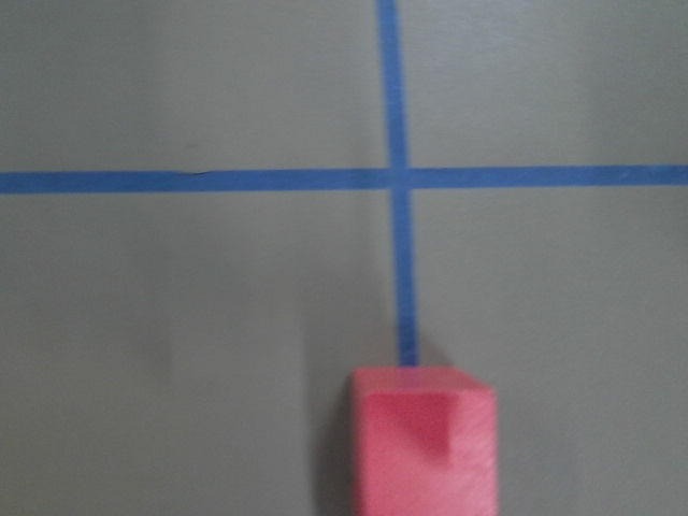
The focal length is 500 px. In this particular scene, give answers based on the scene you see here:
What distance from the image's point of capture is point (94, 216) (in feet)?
0.80

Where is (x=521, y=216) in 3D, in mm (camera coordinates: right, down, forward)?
(91, -22, 256)

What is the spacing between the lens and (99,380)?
0.791 feet

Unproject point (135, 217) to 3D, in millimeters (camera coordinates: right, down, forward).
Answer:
(-103, -21, 247)

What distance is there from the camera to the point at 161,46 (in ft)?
0.83

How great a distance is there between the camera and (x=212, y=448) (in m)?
0.24

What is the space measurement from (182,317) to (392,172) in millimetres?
127

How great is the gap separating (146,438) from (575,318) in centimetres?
22.1

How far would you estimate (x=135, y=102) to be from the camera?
25.0 centimetres

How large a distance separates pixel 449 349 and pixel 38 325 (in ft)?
0.66

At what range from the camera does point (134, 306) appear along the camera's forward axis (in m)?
0.24

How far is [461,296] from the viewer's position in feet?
0.83

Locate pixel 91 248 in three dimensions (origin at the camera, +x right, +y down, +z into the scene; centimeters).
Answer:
(-12.4, -0.6, 24.5)

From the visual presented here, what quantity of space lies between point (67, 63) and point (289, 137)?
0.385 ft

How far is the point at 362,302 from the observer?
24.9 cm

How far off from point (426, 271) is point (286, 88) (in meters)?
0.12

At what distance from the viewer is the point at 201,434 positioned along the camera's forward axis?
242 millimetres

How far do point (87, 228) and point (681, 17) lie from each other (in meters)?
0.33
